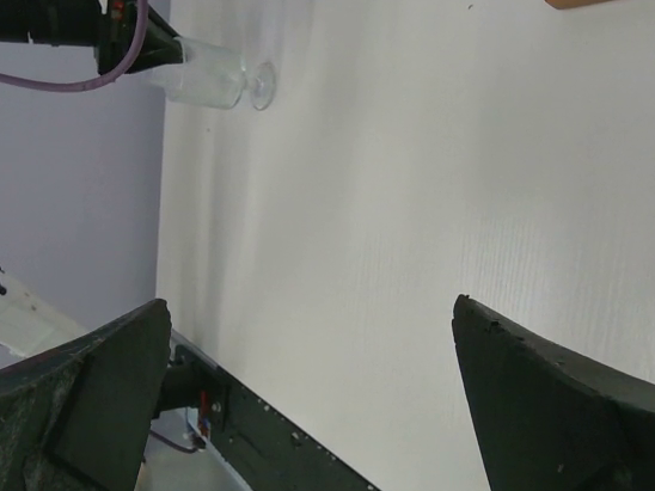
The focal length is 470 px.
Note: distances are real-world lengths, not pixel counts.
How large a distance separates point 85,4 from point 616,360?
0.495m

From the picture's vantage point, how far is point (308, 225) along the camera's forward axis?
0.494 m

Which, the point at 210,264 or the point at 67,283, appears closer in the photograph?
the point at 210,264

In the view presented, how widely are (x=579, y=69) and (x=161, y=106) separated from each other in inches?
32.42

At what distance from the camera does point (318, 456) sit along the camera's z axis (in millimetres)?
471

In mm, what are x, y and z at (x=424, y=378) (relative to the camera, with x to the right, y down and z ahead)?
(76, 104, 366)

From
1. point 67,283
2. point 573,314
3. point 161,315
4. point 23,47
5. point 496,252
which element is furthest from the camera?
point 67,283

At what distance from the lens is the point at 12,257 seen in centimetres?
80.9

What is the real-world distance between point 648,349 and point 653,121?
0.120 metres

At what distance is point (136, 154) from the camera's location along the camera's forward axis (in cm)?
90.8

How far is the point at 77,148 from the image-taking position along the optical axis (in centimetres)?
84.6

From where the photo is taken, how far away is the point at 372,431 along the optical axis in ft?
1.354

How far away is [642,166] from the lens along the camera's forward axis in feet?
0.812

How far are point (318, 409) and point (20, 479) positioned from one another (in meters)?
0.426

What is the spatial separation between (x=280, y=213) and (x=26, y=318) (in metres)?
0.302

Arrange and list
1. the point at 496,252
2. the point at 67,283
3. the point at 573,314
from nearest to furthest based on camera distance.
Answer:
the point at 573,314
the point at 496,252
the point at 67,283

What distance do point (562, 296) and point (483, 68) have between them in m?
0.164

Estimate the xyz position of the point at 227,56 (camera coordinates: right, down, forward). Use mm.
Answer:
(-115, -217, 536)

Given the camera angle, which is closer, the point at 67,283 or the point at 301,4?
the point at 301,4

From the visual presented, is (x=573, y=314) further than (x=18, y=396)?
Yes

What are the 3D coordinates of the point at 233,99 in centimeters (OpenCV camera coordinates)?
(-10.9, -17.0, 54.3)

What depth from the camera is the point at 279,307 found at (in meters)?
0.541

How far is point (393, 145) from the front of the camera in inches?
15.59
